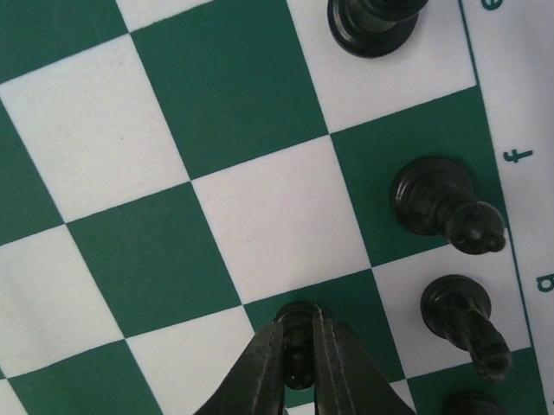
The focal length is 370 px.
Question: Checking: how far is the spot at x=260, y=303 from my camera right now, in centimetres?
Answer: Roughly 10.4 cm.

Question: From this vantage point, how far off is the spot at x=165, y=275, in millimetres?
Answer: Roughly 104 mm.

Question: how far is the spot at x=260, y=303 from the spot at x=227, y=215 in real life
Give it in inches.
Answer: Roughly 1.0 in.

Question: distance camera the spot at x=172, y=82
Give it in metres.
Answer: Roughly 0.091 m.

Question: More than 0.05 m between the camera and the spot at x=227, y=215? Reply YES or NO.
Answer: YES.

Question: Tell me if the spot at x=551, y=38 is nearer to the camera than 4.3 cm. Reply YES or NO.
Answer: NO.

